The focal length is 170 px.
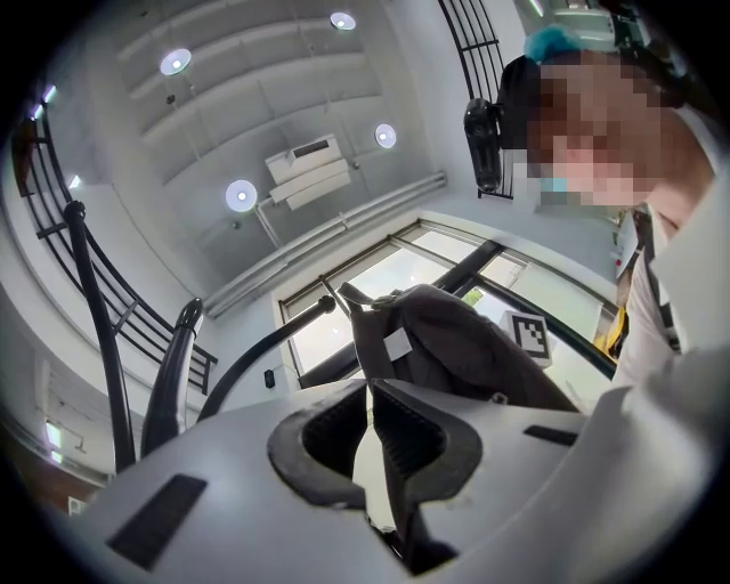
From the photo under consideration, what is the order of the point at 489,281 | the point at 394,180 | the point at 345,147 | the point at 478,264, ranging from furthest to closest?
the point at 394,180
the point at 345,147
the point at 478,264
the point at 489,281

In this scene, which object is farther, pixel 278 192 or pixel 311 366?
pixel 278 192

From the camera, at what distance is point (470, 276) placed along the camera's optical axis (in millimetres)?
2119

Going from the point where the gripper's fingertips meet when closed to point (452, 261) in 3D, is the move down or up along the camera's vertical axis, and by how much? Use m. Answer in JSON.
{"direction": "up", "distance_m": 0.516}

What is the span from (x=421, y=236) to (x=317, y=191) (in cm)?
228.4

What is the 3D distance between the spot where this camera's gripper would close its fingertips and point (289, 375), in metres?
1.909

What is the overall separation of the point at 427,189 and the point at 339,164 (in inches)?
83.87

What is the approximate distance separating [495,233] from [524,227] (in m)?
0.502

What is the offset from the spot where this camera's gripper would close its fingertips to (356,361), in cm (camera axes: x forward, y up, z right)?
(169.4, -69.0, -13.3)

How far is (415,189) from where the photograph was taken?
3569mm

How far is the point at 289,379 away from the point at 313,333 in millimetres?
882

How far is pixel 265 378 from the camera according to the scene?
5.001ft

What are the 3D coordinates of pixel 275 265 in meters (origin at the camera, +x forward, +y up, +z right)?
(2.825, 0.494, -1.638)

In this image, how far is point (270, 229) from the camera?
110.34 inches

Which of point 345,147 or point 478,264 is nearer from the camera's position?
point 478,264

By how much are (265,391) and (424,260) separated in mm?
2884

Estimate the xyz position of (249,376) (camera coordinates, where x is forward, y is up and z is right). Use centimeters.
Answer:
(164.6, -97.2, -136.9)

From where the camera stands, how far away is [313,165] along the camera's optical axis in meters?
2.702

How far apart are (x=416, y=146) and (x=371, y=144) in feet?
4.357

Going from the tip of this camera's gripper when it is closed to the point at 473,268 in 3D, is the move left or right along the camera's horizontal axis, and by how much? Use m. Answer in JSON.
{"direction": "right", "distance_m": 1.465}

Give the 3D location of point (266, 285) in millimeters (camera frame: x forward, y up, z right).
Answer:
(2838, 130, -1824)

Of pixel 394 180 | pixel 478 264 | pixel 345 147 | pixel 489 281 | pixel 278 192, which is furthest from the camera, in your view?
pixel 394 180

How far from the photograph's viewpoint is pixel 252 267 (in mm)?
2643

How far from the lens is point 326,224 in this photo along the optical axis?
297.7 cm

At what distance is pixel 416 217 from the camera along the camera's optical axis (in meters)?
3.683

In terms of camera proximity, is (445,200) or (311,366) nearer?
(311,366)

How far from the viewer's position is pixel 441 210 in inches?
124.93
